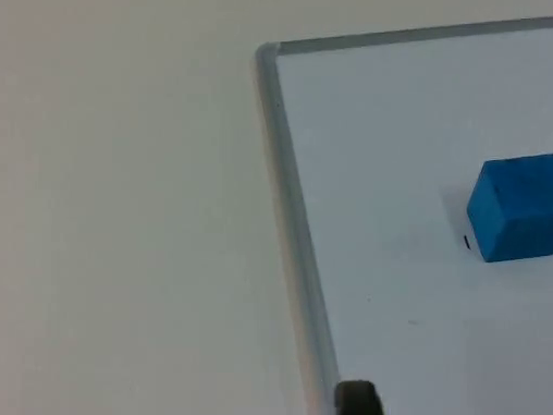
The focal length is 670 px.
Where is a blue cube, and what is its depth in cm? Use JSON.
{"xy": [524, 207], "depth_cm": 41.3}
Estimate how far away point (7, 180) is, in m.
0.499
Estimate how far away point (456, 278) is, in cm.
44.6
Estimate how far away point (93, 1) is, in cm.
63.8
